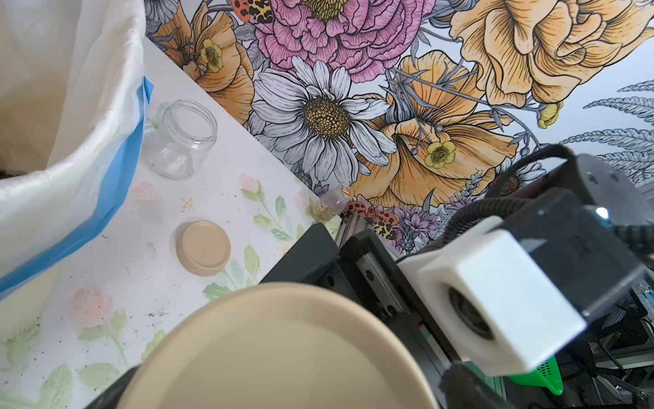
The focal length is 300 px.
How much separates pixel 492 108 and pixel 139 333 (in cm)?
67.5

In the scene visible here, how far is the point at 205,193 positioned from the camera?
1.721 feet

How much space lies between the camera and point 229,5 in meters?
0.61

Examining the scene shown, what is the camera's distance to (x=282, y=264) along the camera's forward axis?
0.15m

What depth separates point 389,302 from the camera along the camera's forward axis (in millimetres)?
155

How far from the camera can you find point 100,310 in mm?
343

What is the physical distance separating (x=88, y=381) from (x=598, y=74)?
82.6cm

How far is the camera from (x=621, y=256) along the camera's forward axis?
9.0cm

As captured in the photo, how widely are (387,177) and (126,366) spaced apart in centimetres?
59.8

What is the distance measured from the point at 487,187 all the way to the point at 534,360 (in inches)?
26.67

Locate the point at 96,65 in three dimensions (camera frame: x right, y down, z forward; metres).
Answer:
(-0.164, -0.093, 0.206)

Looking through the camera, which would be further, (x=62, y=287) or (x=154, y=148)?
(x=154, y=148)

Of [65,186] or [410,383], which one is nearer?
[410,383]

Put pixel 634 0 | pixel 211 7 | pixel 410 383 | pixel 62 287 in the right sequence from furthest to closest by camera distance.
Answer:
pixel 211 7 > pixel 634 0 > pixel 62 287 > pixel 410 383

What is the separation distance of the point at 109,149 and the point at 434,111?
594 millimetres

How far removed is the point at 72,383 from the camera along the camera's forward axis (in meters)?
0.29

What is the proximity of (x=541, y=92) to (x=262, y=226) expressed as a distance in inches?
21.51

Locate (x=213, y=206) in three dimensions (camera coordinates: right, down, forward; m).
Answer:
(-0.203, 0.004, 0.524)

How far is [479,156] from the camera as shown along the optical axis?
0.66 metres

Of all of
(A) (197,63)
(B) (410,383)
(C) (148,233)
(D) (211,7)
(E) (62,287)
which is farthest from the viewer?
(A) (197,63)

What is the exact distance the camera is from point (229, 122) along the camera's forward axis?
0.66m

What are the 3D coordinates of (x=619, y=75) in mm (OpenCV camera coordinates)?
(464, -191, 534)

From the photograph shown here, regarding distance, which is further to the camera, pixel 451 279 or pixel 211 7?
pixel 211 7
